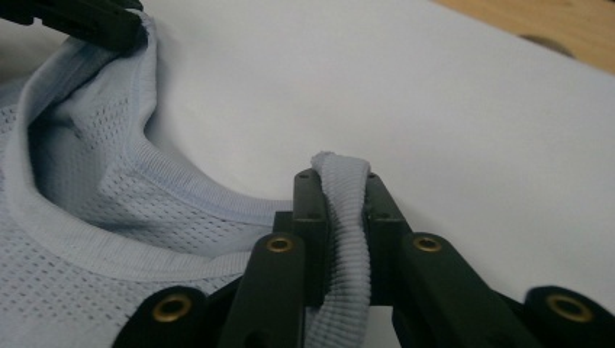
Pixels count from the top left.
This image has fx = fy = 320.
Prompt: How far away from the viewer does the spot at pixel (84, 287) sit, in cm?
Response: Looks like 10.4cm.

Prompt: Which object, the spot at pixel (370, 63) or the spot at pixel (316, 254), has more distance to the camera?
Response: The spot at pixel (370, 63), I'd say.

Prompt: the spot at pixel (527, 21) further than 44cm from cam
Response: No

